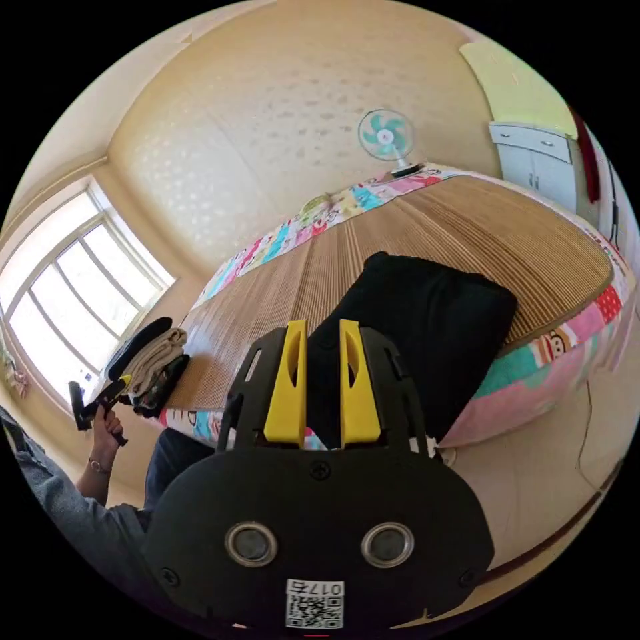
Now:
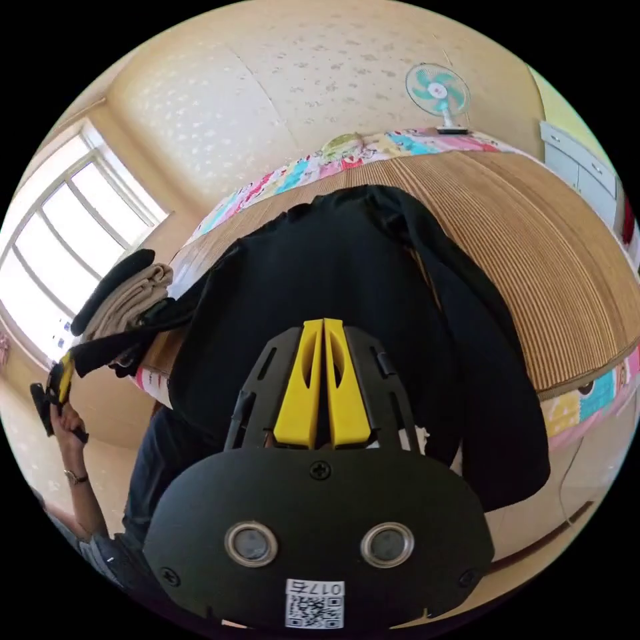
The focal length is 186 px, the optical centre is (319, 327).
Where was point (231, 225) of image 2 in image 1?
[229, 291]
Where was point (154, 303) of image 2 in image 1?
[173, 358]
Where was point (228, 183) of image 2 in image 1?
[229, 248]
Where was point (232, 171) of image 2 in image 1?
[231, 238]
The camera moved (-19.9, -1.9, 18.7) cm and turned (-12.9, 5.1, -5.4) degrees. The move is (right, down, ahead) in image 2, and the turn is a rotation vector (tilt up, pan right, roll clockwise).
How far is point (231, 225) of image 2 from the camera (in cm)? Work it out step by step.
Same point in image 1: (229, 291)
Lens distortion: too large to triangulate
Estimated depth ≈ 73.0 cm
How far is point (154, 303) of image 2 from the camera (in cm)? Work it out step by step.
Same point in image 1: (173, 358)
Lens distortion: too large to triangulate
Estimated depth ≈ 46.2 cm
